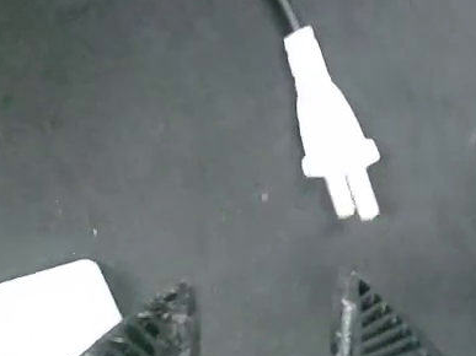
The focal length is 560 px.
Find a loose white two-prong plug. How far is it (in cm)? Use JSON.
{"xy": [332, 143], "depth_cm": 16.4}
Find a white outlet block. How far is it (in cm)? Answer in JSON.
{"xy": [25, 323], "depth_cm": 18.8}
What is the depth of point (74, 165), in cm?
16.9
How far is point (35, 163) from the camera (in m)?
0.168
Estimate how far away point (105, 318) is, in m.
0.189
